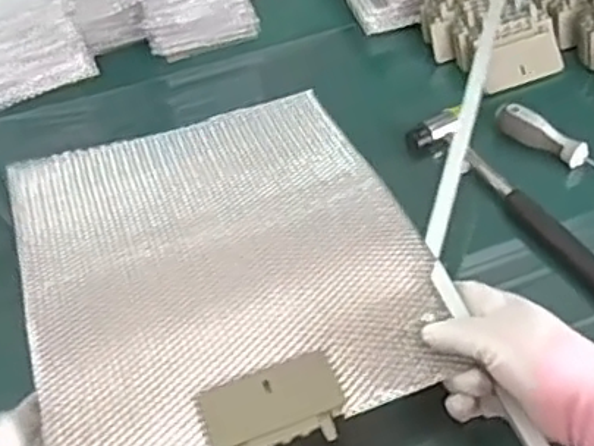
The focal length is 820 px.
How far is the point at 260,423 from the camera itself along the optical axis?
50.4 centimetres

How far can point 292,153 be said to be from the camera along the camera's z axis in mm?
681

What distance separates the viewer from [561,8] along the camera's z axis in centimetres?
77.8

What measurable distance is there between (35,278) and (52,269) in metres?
0.01

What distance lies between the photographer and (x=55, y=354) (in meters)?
0.55

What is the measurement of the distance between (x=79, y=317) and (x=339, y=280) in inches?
7.09

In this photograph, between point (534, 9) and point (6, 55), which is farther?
point (534, 9)

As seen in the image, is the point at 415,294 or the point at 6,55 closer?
the point at 415,294

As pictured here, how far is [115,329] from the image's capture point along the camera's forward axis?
22.19 inches

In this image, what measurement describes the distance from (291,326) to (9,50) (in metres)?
0.31

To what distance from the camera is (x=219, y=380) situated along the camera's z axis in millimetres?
533

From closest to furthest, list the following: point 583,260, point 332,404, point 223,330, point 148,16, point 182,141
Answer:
point 332,404
point 223,330
point 583,260
point 182,141
point 148,16

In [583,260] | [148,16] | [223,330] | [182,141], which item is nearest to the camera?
[223,330]

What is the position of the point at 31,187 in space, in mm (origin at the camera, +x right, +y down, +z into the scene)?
(-214, -30, 669)

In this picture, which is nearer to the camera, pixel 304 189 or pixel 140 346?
pixel 140 346

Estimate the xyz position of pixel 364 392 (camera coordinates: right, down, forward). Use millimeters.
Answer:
(43, 106, 518)

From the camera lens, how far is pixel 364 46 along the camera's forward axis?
871 mm

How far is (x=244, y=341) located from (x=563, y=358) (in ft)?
0.68

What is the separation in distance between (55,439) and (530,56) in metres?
0.54

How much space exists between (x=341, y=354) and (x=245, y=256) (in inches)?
4.54

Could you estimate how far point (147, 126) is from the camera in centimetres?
88.8

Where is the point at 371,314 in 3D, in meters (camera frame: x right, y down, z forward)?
(0.051, 0.062, 0.553)

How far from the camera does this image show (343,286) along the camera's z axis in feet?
1.88
